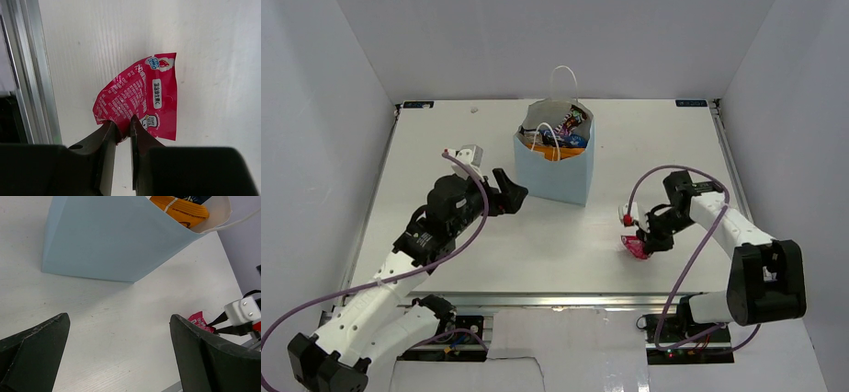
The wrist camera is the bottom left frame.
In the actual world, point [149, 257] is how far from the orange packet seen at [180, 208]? 9.9 cm
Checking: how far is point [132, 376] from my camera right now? 38.6 cm
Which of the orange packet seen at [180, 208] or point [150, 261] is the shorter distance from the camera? The orange packet seen at [180, 208]
